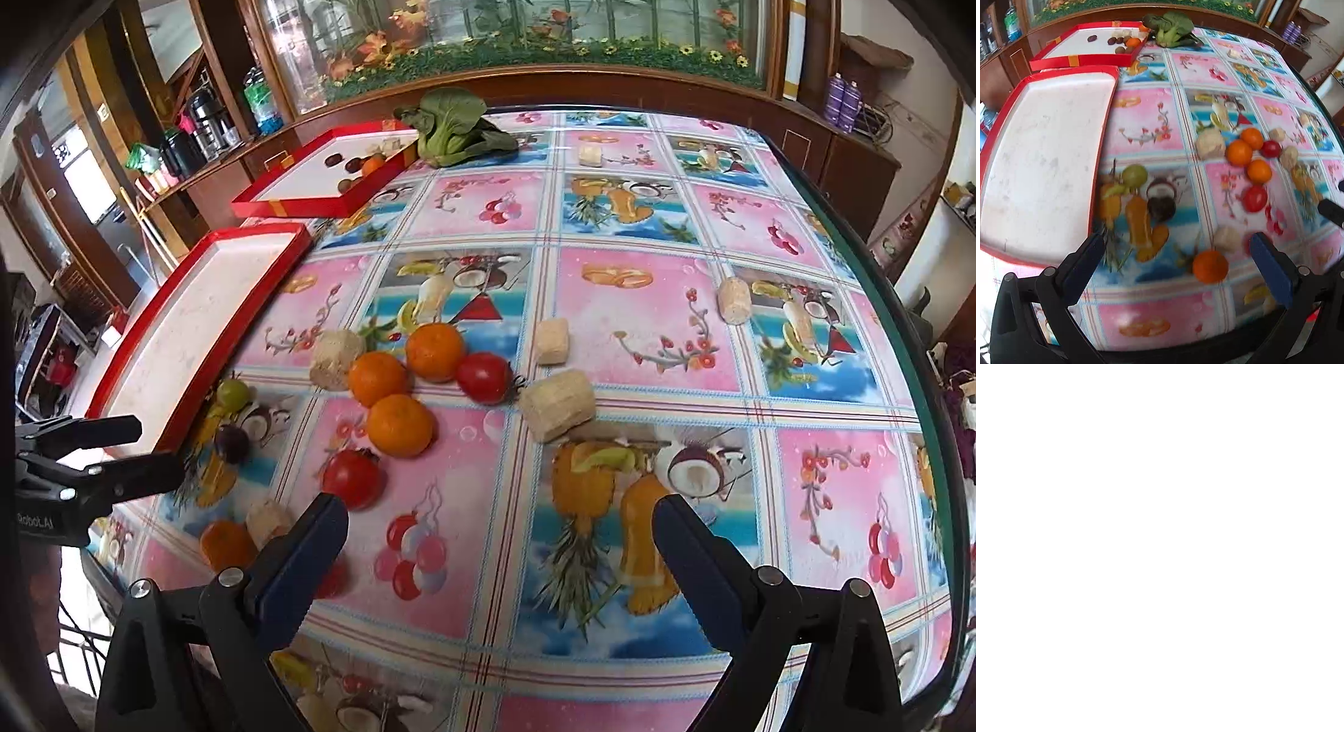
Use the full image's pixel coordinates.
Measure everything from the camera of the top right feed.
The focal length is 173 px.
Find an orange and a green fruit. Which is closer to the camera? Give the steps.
Orange: pixel (1210, 265), depth: about 14.1 cm
Green fruit: pixel (1135, 174), depth: about 17.2 cm
Depths: 14.1 < 17.2
Answer: orange
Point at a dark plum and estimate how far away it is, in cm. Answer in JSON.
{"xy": [1161, 209], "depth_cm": 16.4}
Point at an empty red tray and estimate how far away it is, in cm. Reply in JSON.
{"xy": [1039, 167], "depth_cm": 16.3}
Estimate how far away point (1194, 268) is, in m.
0.15
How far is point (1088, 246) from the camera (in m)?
0.08
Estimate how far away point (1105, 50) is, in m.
0.28
